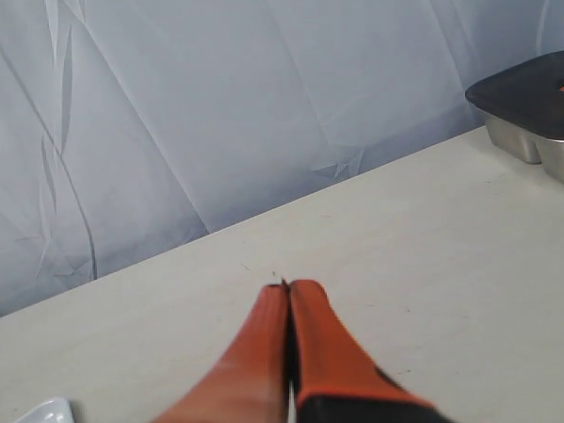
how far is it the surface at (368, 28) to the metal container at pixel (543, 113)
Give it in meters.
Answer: 0.263
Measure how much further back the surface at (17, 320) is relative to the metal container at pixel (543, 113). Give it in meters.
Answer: 0.241
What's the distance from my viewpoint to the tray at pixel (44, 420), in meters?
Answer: 0.481
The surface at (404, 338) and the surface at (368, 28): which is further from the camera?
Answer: surface at (368, 28)
